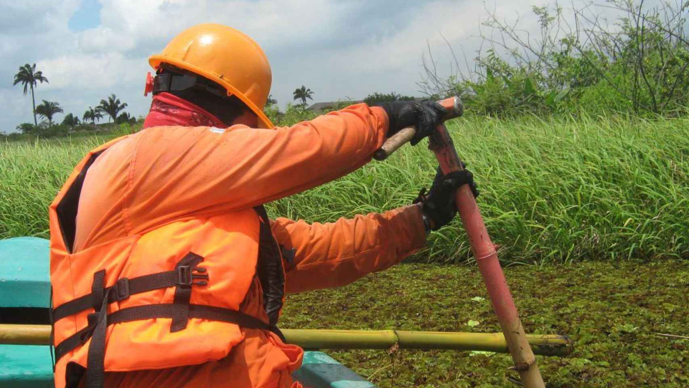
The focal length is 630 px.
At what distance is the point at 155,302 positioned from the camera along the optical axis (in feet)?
4.86

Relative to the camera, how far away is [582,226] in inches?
159

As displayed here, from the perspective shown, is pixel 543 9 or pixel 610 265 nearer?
pixel 610 265

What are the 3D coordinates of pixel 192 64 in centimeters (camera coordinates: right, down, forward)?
(-45, -39, 189)

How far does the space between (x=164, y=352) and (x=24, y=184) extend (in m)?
6.03

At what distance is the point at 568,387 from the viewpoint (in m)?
2.41

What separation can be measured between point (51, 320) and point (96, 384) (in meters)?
0.33

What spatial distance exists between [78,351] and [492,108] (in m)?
6.71

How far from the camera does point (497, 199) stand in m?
4.32

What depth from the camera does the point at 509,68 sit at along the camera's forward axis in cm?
804

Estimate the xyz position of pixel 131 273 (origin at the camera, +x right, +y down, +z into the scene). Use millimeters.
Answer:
(-515, 192, 1519)

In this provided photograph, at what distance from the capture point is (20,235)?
20.1 ft

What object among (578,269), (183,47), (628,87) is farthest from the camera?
(628,87)

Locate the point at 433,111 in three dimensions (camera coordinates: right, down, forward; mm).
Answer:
(276, -255, 1957)

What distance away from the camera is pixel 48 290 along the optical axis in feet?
8.43

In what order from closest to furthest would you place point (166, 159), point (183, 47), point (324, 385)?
point (166, 159) < point (183, 47) < point (324, 385)

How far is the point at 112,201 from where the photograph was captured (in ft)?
5.15

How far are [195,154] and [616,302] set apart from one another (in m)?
2.42

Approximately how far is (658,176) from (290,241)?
3.12 m

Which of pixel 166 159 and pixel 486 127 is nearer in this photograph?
pixel 166 159

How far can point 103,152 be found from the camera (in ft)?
5.55

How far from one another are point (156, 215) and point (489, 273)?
104cm
